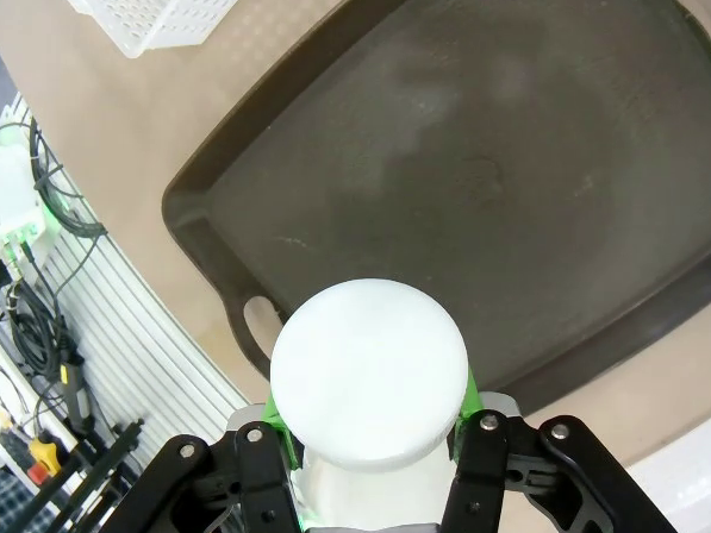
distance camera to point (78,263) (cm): 57.6
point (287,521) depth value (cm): 7.6
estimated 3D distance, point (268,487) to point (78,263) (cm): 64.2
